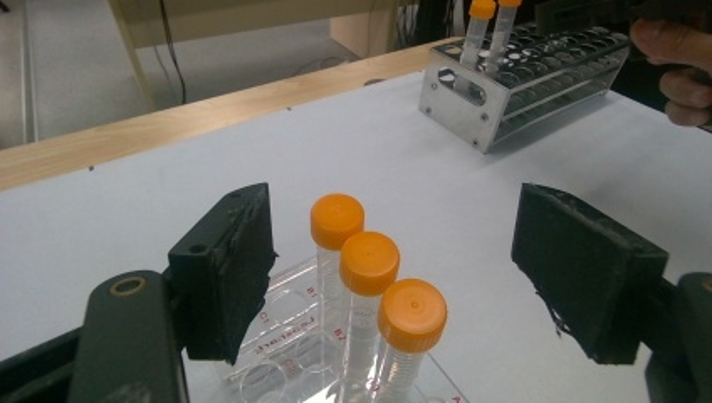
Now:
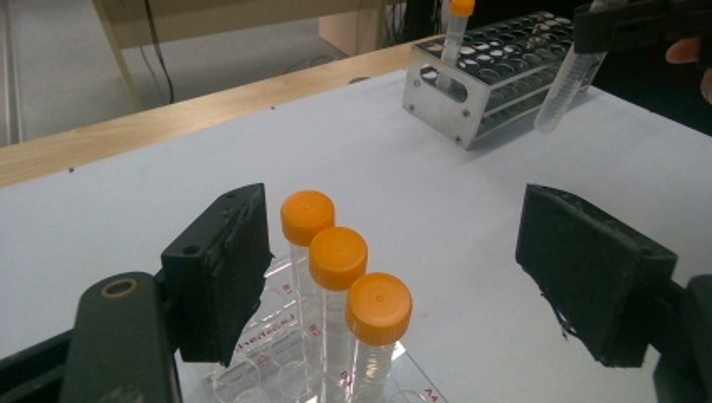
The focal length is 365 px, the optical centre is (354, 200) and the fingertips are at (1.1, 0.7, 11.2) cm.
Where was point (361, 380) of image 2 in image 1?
[385, 385]
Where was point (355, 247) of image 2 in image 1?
[387, 252]
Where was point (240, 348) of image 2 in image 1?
[261, 350]
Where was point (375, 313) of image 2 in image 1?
[410, 319]
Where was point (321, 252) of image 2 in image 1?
[353, 257]
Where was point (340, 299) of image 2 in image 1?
[369, 304]
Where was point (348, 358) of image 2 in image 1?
[372, 363]
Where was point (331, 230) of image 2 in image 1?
[363, 235]
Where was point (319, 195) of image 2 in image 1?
[349, 199]
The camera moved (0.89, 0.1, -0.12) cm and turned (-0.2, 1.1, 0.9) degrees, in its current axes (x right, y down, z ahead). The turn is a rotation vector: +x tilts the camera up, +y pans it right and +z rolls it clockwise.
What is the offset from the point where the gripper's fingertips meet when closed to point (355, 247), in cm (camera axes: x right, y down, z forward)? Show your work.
Match in image 1: (387, 252)
Lens distortion: small
With the camera's turn undone = (387, 252) rotated by (0.2, -1.1, -0.9) degrees = (381, 250)
Shift in x = 381 - 355 = 26 px
Pixels from centre = 381 - 354 = 27 px
Depth = (focal length * move right - pixels from centre * move ahead) / shift = (365 * 0.89 - 27 * (-0.12)) / 26 = (324.85 - (-3.24)) / 26 = 328.09 / 26 = 12.6 cm
Right of the camera = (x - centre x) * depth / focal length = (355 - 354) * 12.6 / 365 = 0.0 cm
Down from the camera = (y - centre y) * depth / focal length = (247 - 200) * 12.6 / 365 = 1.6 cm
From the fingertips = (right, down, depth) - fingertips = (0.0, 1.6, 12.6) - (1.1, 0.7, 11.2) = (-1.1, 0.9, 1.4) cm
Between the fingers? maybe
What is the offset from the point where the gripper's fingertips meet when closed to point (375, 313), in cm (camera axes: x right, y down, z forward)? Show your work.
Match in image 1: (410, 319)
Lens distortion: small
With the camera's turn undone = (410, 319) rotated by (0.2, -1.1, -0.9) degrees = (405, 316)
Shift in x = 405 - 375 = 30 px
Pixels from centre = 405 - 354 = 51 px
Depth = (focal length * move right - pixels from centre * move ahead) / shift = (365 * 0.89 - 51 * (-0.12)) / 30 = (324.85 - (-6.12)) / 30 = 330.97 / 30 = 11.0 cm
Right of the camera = (x - centre x) * depth / focal length = (375 - 354) * 11.0 / 365 = 0.6 cm
Down from the camera = (y - centre y) * depth / focal length = (313 - 200) * 11.0 / 365 = 3.4 cm
From the fingertips = (right, down, depth) - fingertips = (0.6, 3.4, 11.0) - (1.1, 0.7, 11.2) = (-0.5, 2.7, -0.2) cm
Between the fingers? no
